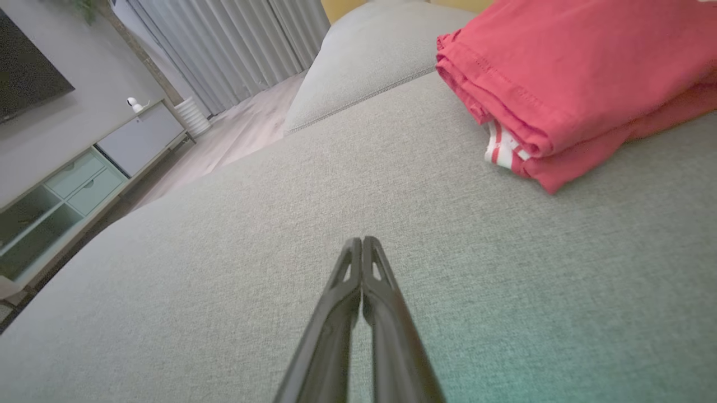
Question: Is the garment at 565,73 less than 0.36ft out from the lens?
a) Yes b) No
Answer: b

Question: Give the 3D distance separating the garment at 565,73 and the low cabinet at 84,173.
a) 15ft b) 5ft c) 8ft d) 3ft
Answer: c

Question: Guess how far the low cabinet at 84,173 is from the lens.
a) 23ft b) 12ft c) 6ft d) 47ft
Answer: c

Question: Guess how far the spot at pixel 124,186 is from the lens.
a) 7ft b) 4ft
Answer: a

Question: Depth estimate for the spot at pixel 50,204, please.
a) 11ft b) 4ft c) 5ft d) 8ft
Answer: c

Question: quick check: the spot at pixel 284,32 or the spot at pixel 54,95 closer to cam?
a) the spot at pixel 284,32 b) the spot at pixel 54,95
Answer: b

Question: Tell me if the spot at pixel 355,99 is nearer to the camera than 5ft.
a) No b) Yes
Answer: b

